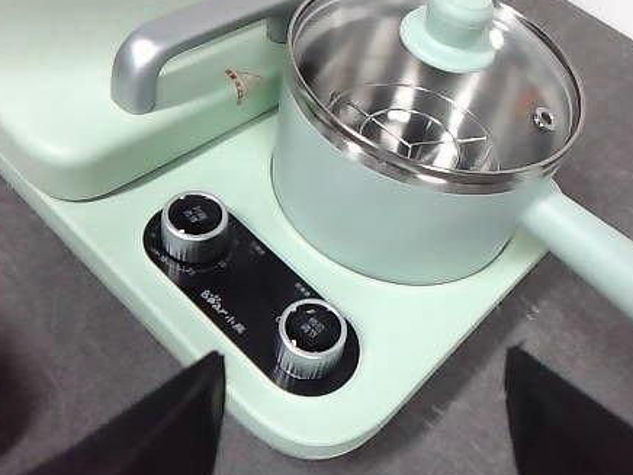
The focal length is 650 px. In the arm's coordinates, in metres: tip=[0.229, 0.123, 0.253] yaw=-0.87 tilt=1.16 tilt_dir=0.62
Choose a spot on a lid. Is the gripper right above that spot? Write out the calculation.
Lid: pixel (450, 114)
Spot straight below the gripper: below the image
Error right in the image ≈ 0.071 m
Error up in the image ≈ 0.245 m
Image right, in the arm's axes = (cos(yaw), sin(yaw)) = (cos(-0.87), sin(-0.87)) = (0.645, -0.764)
Image up, in the arm's axes = (-sin(yaw), cos(yaw)) = (0.764, 0.645)
Move = error right × image right + error up × image up = 0.071 × (0.645, -0.764) + 0.245 × (0.764, 0.645) = (0.233, 0.104) m
Target = tip + move = (0.229, 0.123) + (0.233, 0.104) = (0.462, 0.227) m
Length of the move = √(0.233² + 0.104²) = 0.255 m
Lined up (within 0.02 m)? 0.255 ≥ 0.02, so no
